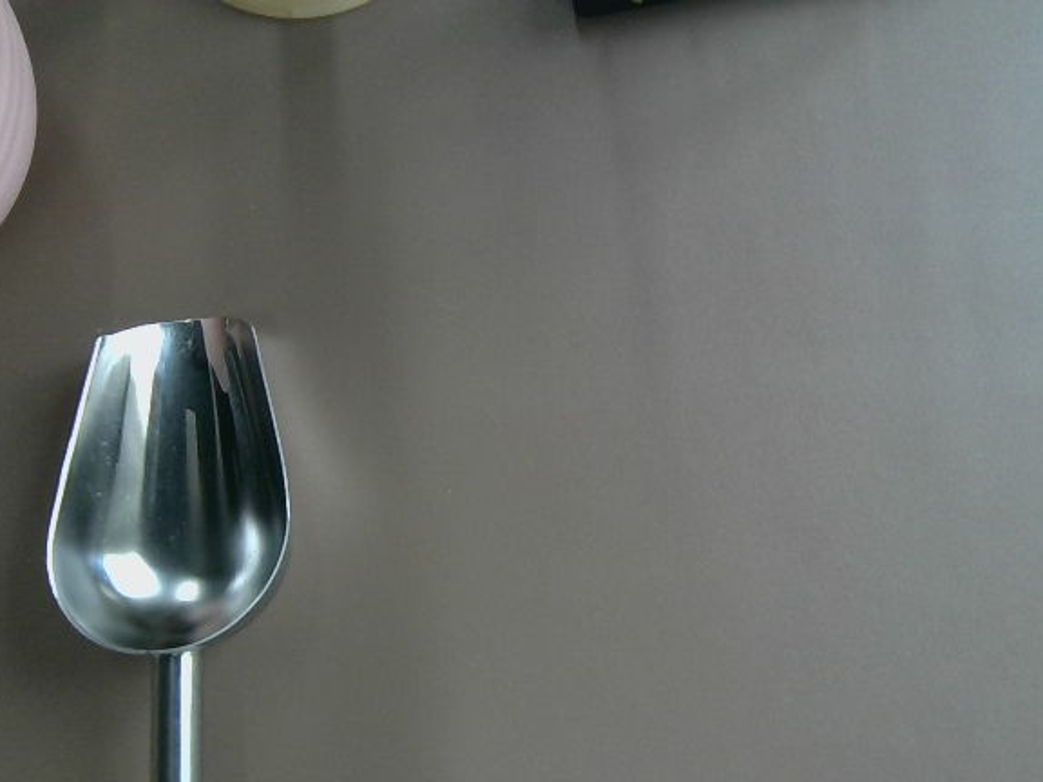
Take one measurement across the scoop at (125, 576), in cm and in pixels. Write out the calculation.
Physical span ≈ 8.6 cm
Opposite edges: (46, 557), (254, 608)
Span in the image = √((254 - 46)² + (608 - 557)²) = 214 px
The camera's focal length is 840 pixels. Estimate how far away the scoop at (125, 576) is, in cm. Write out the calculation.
Distance = focal length · physical span / span in the image = 840 · 8.6 / 214 = 33.8 cm
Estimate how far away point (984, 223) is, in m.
0.388
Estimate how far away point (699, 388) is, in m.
0.382
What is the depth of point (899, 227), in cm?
38.8
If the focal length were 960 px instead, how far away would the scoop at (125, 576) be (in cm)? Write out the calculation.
Distance = focal length · physical span / span in the image = 960 · 8.6 / 214 = 38.6 cm
